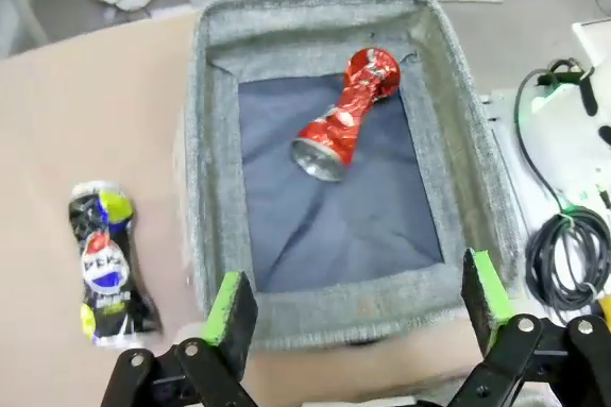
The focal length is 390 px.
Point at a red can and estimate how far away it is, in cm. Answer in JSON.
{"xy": [349, 111], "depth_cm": 32.2}
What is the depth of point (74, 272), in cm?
28.0
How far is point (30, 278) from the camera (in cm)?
26.8
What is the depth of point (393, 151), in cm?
35.5
